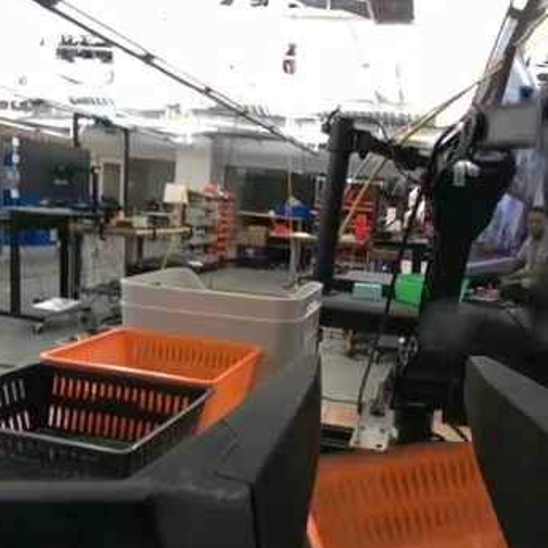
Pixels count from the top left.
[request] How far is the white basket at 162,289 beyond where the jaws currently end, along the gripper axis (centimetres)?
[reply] 37.5 cm or so.
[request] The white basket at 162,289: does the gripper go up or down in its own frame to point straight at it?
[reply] To aim directly at the white basket at 162,289, the end effector must shift, in its own frame, down.
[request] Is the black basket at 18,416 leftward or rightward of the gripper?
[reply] That's left.
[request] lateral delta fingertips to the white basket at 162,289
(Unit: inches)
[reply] 7.6 in to the left to line up with the white basket at 162,289.
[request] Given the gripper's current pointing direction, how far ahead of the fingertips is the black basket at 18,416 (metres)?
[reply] Around 0.235 m forward.
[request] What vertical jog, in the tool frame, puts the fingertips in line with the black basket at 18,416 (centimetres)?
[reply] The gripper's vertical error to the black basket at 18,416, expressed in its own frame, is 17.1 cm down.
